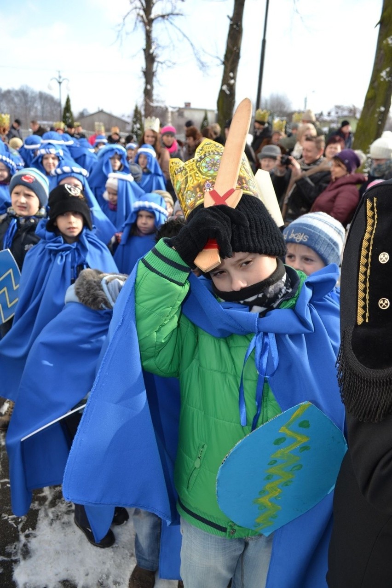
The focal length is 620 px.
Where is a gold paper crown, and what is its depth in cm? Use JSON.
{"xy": [204, 175], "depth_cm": 136.8}
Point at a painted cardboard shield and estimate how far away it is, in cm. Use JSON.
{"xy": [281, 469], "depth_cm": 130.7}
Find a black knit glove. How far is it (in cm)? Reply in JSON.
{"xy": [208, 230], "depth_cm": 121.7}
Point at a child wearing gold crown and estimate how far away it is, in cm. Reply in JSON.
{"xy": [218, 376], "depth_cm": 137.7}
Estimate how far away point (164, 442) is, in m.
1.544
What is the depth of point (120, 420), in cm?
133.8
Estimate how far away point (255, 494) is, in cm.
132.7
